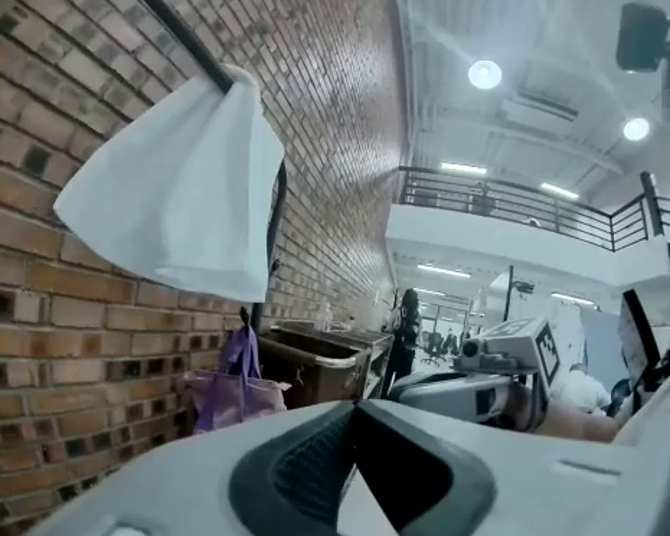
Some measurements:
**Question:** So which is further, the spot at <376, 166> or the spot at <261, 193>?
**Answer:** the spot at <376, 166>

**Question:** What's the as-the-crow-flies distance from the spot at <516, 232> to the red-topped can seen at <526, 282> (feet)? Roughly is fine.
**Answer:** I don't see a red-topped can.

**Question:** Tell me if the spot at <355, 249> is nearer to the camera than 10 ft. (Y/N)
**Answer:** Y

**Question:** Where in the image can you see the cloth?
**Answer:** <182, 193>

